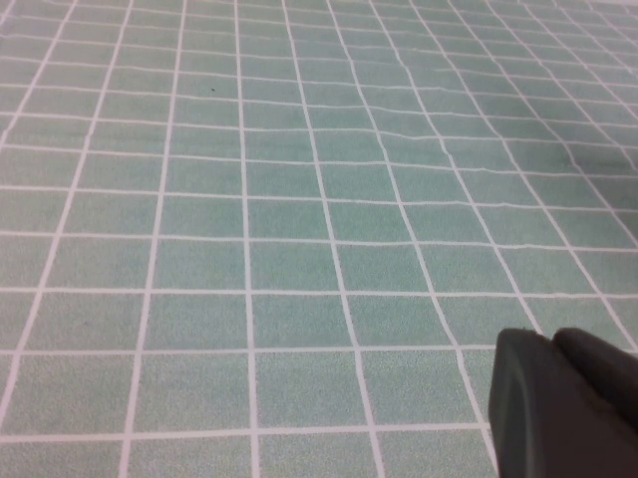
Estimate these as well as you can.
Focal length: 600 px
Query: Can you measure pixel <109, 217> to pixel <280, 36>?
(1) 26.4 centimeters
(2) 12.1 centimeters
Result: 1
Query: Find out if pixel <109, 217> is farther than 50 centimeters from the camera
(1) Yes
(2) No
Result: 2
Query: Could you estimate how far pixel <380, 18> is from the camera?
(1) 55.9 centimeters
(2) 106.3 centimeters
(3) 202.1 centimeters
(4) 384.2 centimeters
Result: 1
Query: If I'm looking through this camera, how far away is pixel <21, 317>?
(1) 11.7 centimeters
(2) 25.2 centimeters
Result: 2
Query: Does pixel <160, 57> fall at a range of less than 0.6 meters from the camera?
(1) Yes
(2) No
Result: 1
